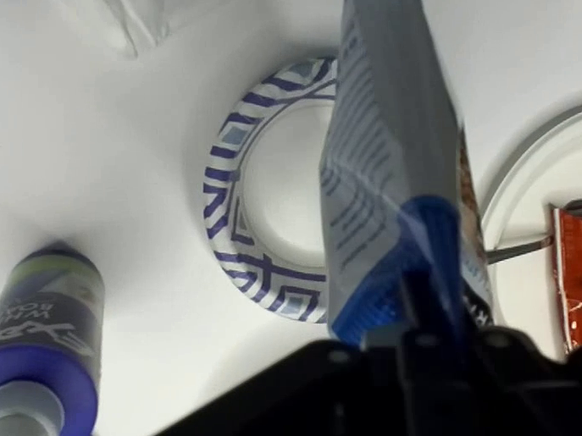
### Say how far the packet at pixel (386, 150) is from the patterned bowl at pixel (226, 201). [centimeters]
About 18.0 cm apart.

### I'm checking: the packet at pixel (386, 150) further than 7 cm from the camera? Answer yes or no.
yes

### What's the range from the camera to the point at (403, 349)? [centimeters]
It's roughly 12.1 cm from the lens.

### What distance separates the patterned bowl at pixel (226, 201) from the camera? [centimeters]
The depth is 33.3 cm.

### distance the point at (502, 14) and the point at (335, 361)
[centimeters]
It comes to 33.7 cm.

